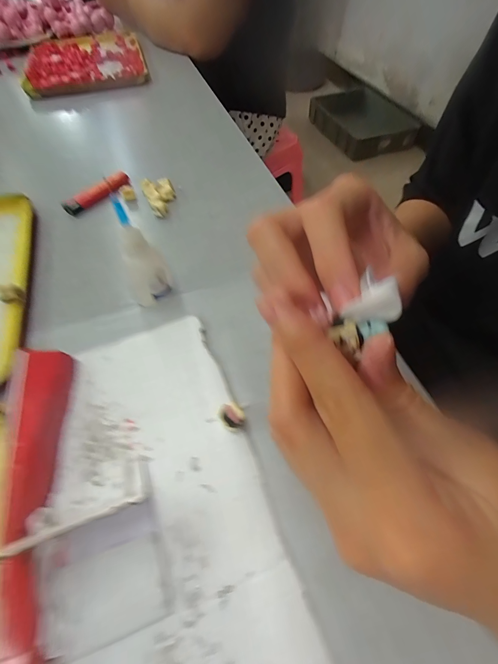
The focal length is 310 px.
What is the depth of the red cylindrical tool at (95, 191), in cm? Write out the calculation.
Edge pixels: (65, 212), (128, 176)
Physical size parallel to the image plane ≈ 8.0 cm
Size in the image = sqrt((128 - 65)^2 + (212 - 176)^2) = 73 px
Distance from the camera = focal length * physical size / size in the image = 310 * 8.0 / 73 = 34.0 cm
